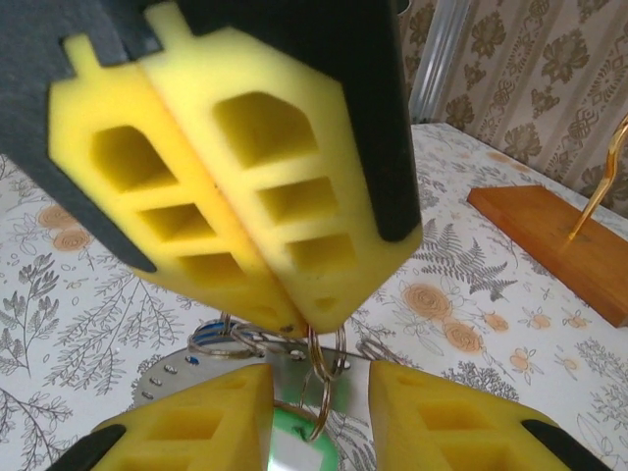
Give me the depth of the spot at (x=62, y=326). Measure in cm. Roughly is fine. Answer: 25 cm.
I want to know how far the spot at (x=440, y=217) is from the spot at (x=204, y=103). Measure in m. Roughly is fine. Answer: 0.43 m.
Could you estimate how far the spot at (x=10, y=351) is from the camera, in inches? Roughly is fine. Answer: 9 in.
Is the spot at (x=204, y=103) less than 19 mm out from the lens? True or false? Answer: False.
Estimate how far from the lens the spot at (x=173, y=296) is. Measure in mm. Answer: 286 mm.
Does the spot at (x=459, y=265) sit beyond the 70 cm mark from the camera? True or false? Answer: False.
